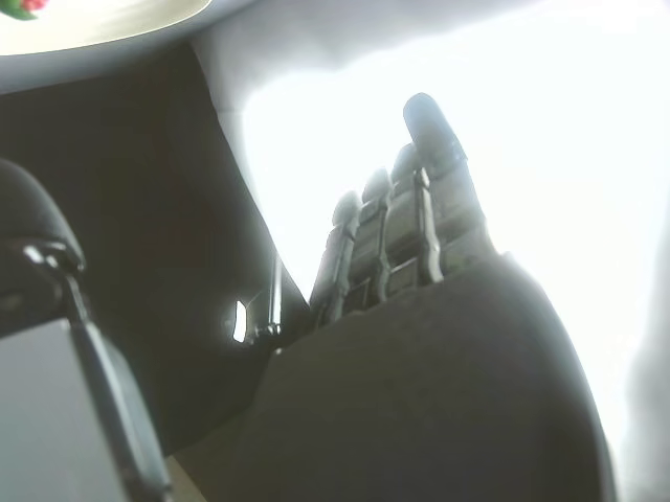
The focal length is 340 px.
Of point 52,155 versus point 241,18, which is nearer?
point 241,18

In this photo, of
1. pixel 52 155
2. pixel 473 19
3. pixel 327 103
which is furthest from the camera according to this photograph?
pixel 52 155

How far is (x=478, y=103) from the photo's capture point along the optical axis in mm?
343

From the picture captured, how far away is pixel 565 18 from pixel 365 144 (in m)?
0.240

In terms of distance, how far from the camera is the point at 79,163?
69.2 cm

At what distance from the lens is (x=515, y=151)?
34.2 cm

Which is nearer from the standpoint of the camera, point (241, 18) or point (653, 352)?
point (653, 352)

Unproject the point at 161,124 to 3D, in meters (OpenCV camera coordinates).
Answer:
(-0.406, -0.294, 0.709)

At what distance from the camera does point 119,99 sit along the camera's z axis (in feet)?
2.215

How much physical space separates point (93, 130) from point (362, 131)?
1.952ft

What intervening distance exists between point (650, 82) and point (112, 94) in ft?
2.763

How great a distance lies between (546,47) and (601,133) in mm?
88

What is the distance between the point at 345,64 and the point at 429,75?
111 millimetres

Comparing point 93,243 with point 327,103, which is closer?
point 327,103

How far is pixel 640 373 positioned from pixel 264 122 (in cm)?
59.5

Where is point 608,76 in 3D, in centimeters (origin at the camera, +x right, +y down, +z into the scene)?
(20.6, -15.7, 27.9)

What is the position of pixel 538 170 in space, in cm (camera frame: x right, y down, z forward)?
(17.6, -9.4, 33.8)

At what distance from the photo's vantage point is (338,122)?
0.459 metres

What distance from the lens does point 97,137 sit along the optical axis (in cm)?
68.8

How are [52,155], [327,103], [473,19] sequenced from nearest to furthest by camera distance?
[473,19], [327,103], [52,155]

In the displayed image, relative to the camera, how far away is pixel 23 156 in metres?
0.653

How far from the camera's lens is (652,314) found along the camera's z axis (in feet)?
1.095

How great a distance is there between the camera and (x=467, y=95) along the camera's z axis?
346 millimetres
